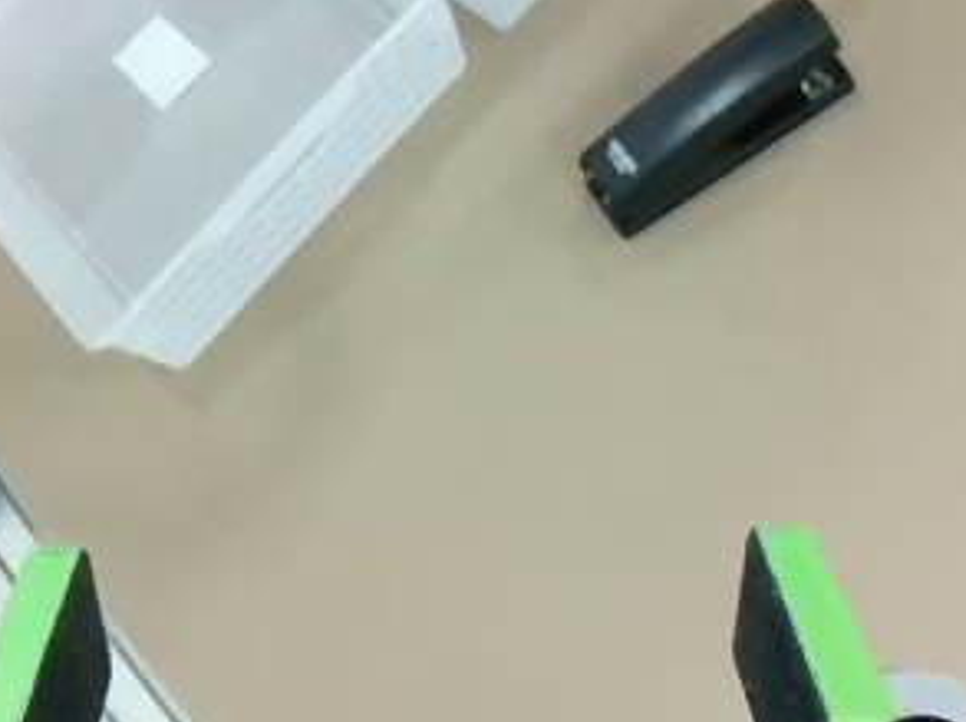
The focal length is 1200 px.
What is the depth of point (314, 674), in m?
0.458
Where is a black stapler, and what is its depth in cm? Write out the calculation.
Pixel: (773, 74)
Edges: (590, 193), (831, 32)
Span in the image = √((831 - 590)² + (193 - 32)²) = 290 px
True span ≈ 11.6 cm
Depth = focal length · true span / span in the image = 1200 · 11.6 / 290 = 48.0 cm
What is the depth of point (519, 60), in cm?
53.7
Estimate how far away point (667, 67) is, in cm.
51.1
